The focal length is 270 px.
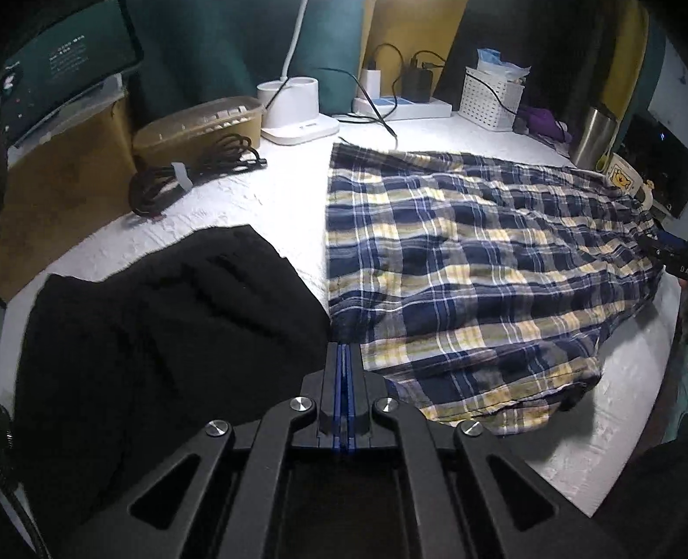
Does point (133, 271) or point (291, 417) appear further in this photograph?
point (133, 271)

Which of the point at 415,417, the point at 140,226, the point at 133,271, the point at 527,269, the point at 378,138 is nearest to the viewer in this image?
the point at 415,417

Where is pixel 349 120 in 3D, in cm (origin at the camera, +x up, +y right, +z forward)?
(25.1, 0.9, 36.7)

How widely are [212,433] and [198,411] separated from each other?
0.196 ft

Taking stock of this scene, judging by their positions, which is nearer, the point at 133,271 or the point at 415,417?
the point at 415,417

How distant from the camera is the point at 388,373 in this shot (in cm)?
13.5

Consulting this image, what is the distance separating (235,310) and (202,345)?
1.07 inches

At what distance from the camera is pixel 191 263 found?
145 millimetres

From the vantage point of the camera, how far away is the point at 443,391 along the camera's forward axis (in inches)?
4.97

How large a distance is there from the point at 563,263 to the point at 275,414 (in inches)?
9.47

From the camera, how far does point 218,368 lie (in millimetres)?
120

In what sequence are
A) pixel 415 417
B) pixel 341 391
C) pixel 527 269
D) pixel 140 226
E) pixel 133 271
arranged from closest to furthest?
pixel 415 417 → pixel 341 391 → pixel 133 271 → pixel 527 269 → pixel 140 226

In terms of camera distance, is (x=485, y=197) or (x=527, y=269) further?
(x=485, y=197)

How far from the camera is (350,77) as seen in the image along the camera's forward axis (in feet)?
1.058

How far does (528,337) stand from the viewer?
13.2cm

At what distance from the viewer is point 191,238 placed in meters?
0.162

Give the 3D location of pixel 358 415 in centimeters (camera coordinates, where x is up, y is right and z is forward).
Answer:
(-4.3, 0.5, 7.6)

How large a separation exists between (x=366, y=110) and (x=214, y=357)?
41.3 cm

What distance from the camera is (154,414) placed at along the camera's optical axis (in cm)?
9.9

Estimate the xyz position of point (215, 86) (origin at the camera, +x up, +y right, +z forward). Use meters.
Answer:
(0.266, -0.177, 0.265)

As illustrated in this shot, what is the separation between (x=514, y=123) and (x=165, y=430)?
26.99 inches

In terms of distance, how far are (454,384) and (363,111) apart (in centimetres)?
41.6

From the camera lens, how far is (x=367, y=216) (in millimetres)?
194
